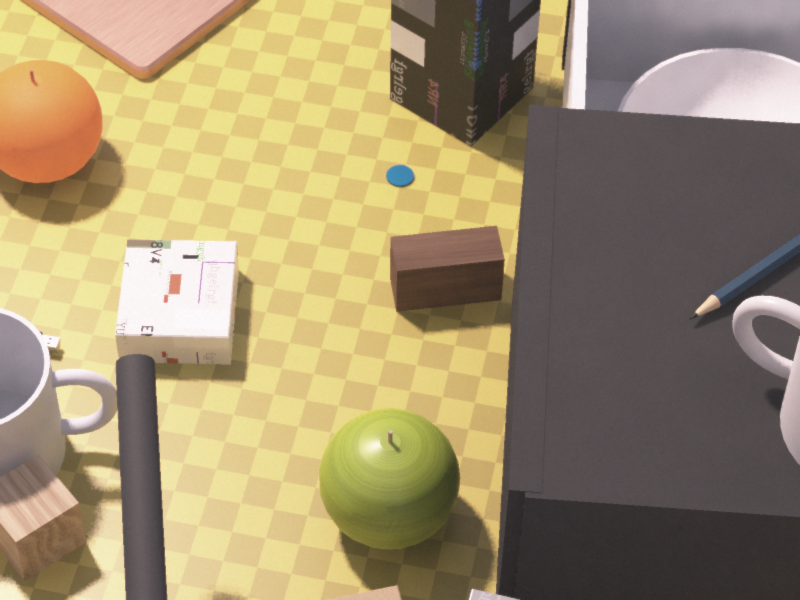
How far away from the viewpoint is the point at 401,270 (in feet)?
4.475

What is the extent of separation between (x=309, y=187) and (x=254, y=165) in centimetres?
4.3

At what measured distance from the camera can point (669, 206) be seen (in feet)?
3.968

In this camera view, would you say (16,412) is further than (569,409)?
Yes

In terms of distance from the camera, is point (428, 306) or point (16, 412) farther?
point (428, 306)

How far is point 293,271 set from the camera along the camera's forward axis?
1416 mm

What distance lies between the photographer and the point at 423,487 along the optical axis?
1235 mm

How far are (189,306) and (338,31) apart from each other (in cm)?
29.2

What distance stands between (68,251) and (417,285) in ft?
0.775

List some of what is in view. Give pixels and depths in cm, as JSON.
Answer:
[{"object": "mug", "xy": [43, 409], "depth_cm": 126.1}, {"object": "box", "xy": [178, 301], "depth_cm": 136.2}]

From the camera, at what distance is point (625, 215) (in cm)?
120.5

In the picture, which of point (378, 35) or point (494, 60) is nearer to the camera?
point (494, 60)

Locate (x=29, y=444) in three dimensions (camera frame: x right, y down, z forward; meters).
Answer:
(-0.218, 0.085, 1.265)

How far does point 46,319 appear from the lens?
1389 millimetres

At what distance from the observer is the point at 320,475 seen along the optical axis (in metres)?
1.262

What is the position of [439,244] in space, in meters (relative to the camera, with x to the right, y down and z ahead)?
(0.025, -0.036, 1.378)

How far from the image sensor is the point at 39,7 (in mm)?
1556

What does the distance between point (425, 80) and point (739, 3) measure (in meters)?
0.217
